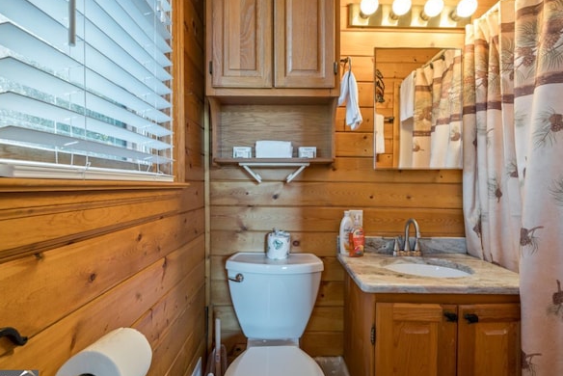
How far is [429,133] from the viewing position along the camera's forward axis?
1608 millimetres

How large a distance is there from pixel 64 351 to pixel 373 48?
5.77ft

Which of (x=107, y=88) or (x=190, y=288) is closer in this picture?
(x=107, y=88)

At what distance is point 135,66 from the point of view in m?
0.83

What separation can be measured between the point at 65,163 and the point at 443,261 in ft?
5.19

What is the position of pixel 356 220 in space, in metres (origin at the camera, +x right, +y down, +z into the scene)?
(0.41, 0.18, 1.61)

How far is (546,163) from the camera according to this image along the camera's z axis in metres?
1.01

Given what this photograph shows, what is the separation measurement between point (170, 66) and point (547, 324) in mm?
1636

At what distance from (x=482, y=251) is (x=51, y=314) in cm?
173

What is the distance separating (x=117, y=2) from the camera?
72cm

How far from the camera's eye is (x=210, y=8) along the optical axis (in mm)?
1323

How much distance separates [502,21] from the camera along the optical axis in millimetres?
1305

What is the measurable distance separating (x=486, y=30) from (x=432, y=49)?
9.7 inches

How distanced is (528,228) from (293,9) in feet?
4.30

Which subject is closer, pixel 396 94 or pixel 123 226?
pixel 123 226

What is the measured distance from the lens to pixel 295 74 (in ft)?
4.42

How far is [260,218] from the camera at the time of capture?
5.36 ft

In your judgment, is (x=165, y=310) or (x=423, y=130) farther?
(x=423, y=130)

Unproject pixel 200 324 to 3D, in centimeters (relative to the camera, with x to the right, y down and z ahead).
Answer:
(-41, 70, 151)

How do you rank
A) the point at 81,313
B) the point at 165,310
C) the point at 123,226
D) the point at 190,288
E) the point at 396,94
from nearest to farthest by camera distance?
the point at 81,313, the point at 123,226, the point at 165,310, the point at 190,288, the point at 396,94

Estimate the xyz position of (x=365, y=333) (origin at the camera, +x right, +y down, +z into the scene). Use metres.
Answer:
(0.35, 0.60, 1.21)

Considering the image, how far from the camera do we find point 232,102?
155 centimetres

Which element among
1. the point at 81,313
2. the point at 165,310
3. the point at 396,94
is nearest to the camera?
the point at 81,313
